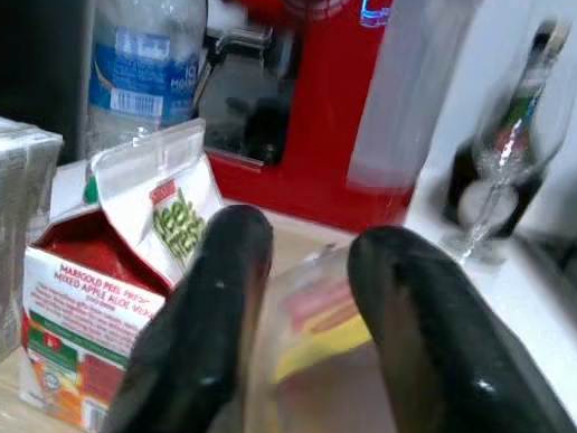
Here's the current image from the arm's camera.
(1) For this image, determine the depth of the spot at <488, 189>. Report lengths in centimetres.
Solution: 46.2
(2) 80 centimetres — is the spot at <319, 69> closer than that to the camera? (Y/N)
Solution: Y
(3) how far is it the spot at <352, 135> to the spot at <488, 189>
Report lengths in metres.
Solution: 0.165
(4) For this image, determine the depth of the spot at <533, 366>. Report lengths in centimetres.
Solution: 6.4
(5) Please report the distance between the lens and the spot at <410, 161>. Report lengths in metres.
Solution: 0.422
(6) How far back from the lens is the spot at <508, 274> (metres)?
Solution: 0.424
